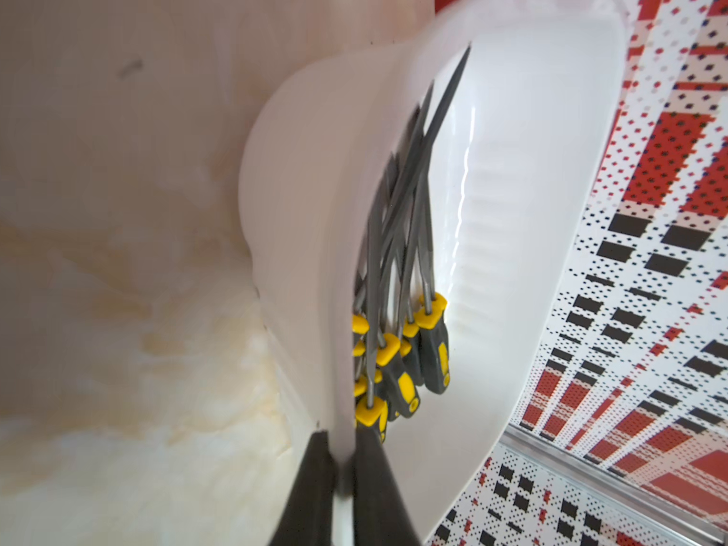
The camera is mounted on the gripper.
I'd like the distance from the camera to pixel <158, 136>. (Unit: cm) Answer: About 7.7 cm
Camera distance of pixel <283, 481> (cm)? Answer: About 17.8 cm
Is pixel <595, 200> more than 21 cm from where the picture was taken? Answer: Yes
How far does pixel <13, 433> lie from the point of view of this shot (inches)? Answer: About 2.6 in
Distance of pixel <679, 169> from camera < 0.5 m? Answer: Yes
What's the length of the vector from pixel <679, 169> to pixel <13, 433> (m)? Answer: About 0.343 m
